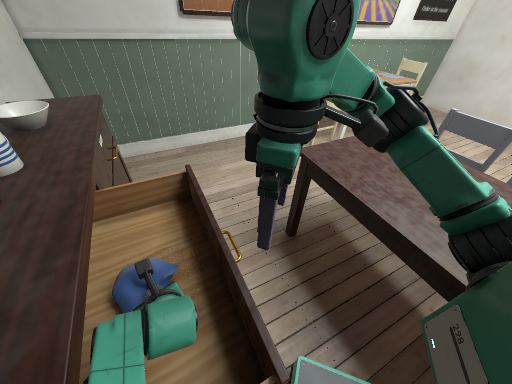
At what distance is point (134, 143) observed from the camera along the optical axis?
2.354 metres

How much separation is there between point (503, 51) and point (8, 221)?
18.472 ft

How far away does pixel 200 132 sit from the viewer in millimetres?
2625

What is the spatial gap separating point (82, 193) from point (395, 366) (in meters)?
1.555

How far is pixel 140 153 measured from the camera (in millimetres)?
2449

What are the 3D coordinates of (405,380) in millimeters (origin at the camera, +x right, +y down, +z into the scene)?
(740, 933, 1048)

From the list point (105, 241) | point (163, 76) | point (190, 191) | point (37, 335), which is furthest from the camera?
point (163, 76)

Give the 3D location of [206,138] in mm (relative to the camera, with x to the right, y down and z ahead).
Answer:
(-634, -685, 2710)

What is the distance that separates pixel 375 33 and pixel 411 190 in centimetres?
306.6

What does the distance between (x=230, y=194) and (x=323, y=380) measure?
1474mm

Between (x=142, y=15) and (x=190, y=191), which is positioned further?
(x=142, y=15)

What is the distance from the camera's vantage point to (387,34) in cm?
302.4

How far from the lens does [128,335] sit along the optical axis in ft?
0.835

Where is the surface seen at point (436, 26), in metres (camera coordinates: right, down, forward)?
(2.860, -2.622, 3.353)

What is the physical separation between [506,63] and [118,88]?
213.43 inches

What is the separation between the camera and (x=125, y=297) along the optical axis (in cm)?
48.3

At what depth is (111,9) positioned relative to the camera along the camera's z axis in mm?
1685

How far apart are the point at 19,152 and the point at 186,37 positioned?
191.4 cm

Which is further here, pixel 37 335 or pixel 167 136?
pixel 167 136

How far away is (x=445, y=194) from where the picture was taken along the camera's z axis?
12.58 inches

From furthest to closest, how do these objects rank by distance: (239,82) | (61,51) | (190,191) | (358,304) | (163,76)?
(239,82)
(163,76)
(61,51)
(358,304)
(190,191)

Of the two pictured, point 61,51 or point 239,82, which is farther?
point 239,82

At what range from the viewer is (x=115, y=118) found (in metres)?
2.145
